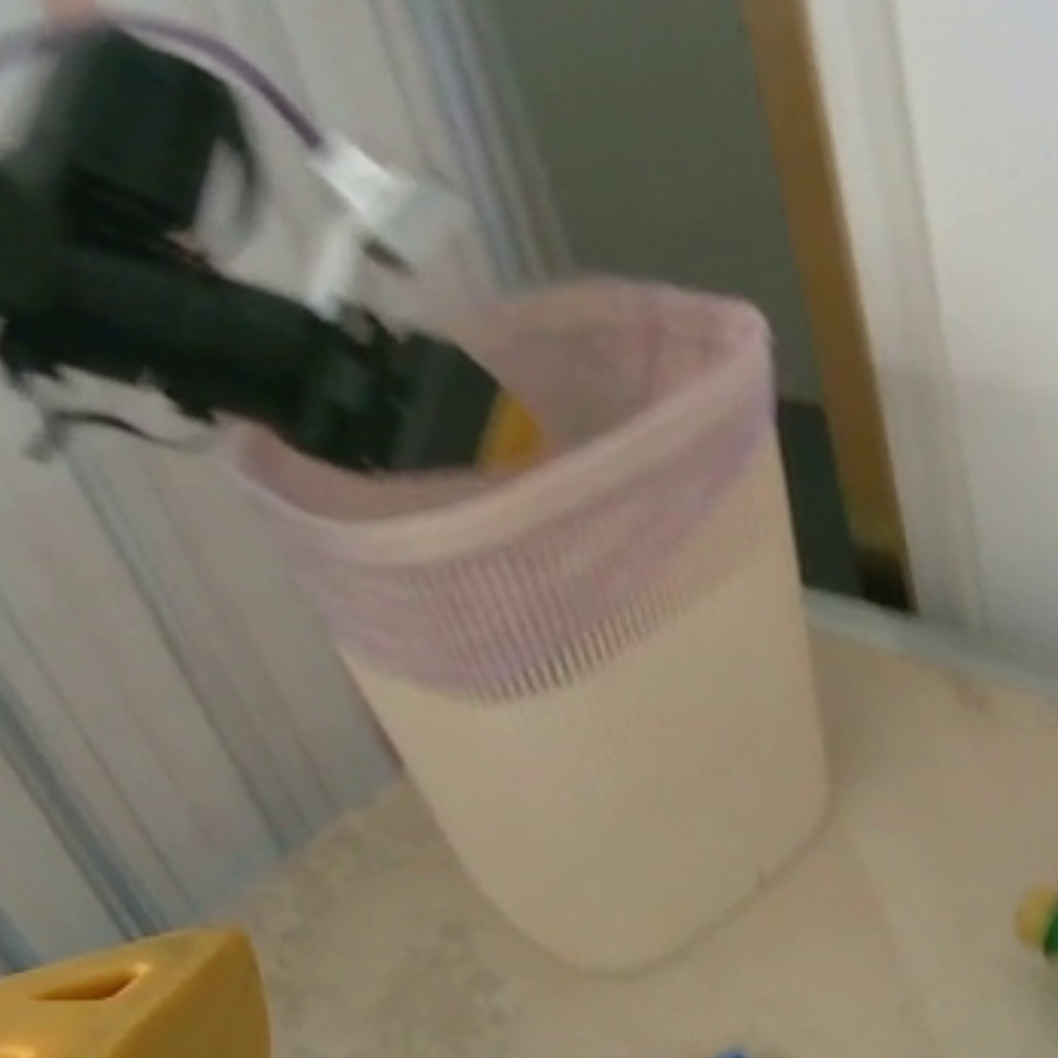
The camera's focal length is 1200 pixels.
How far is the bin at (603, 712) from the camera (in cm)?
60.0
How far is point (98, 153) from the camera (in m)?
0.445
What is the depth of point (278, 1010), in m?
0.690
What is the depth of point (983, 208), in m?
0.732
